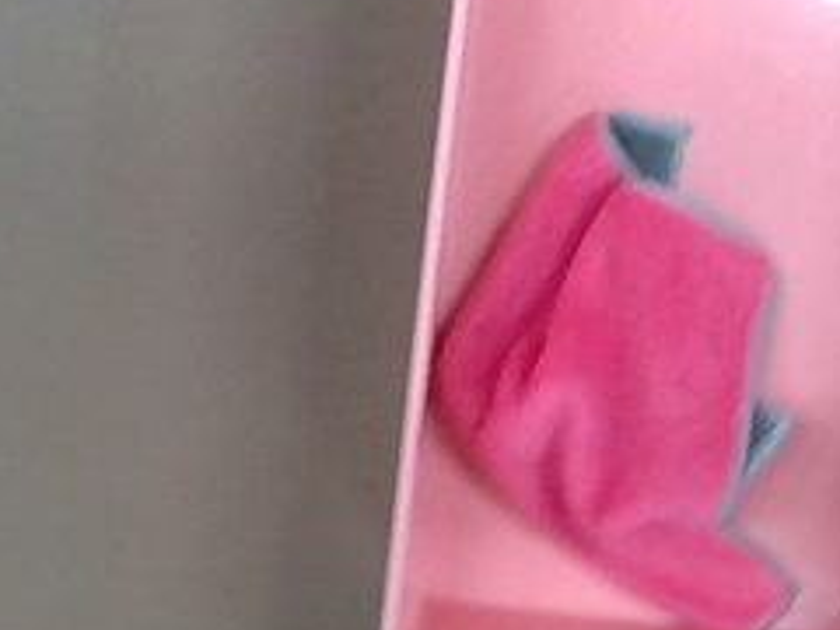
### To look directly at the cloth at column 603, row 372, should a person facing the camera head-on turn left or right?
left

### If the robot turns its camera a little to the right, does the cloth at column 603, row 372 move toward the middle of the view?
yes

